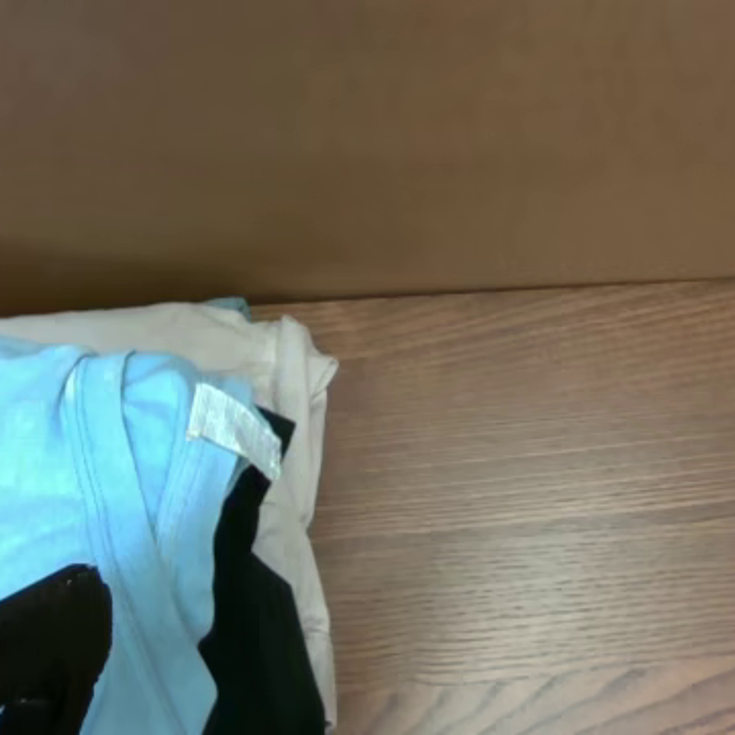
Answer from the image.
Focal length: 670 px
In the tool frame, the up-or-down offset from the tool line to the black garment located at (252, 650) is 16.1 cm down.
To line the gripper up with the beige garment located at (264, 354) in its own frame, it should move 9.8 cm left and 8.9 cm down.
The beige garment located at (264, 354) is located 30.8 cm from the end effector's fingertips.
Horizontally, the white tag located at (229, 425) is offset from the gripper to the left.
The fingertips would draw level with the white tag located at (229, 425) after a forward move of 16.7 cm.
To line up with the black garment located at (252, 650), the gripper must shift left.
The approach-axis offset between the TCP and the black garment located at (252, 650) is 13.1 cm.
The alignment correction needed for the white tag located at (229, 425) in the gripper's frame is 8.5 cm left and 7.1 cm down.
